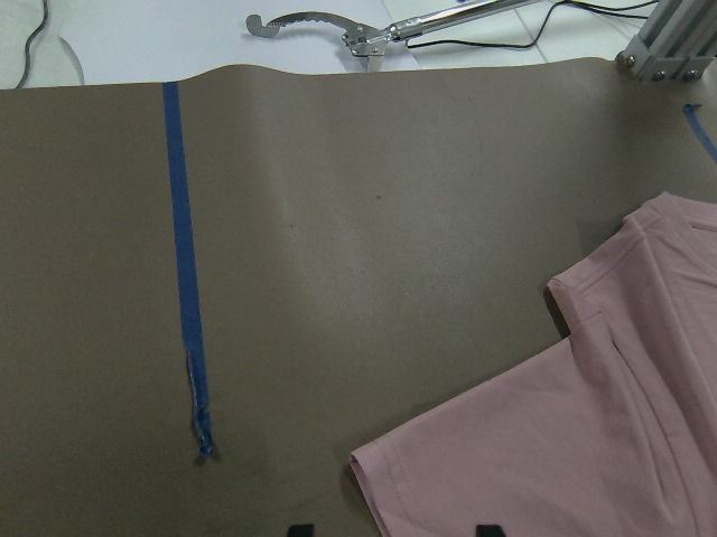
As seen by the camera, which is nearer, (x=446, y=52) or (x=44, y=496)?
(x=44, y=496)

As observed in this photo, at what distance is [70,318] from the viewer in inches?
10.48

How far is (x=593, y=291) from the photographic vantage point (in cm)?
31.6

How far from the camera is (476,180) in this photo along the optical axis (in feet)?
1.160

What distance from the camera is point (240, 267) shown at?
0.966 ft

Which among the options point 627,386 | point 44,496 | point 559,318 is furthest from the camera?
point 559,318

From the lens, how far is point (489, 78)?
1.346ft

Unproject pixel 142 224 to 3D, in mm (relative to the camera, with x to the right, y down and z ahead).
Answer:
(-124, -27, 300)

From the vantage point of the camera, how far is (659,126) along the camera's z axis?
410 millimetres

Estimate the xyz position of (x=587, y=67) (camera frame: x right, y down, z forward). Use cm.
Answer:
(19.0, -17.0, 43.4)

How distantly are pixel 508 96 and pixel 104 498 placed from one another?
1.214ft

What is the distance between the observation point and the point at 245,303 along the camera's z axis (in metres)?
0.284

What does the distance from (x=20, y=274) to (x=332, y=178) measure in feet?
0.602

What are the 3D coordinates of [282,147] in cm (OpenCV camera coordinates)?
(-5.0, -8.2, 34.4)

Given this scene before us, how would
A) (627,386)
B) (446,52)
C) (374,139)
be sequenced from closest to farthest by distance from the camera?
1. (627,386)
2. (374,139)
3. (446,52)

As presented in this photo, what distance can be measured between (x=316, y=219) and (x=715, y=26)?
0.345 metres

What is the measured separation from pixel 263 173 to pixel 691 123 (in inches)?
13.52

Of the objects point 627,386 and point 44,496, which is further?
point 627,386

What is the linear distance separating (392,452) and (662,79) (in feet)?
1.273

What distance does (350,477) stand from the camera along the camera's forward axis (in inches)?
9.72

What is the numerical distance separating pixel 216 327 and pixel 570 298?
8.00 inches

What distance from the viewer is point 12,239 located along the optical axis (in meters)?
0.283

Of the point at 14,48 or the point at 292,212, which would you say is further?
the point at 14,48
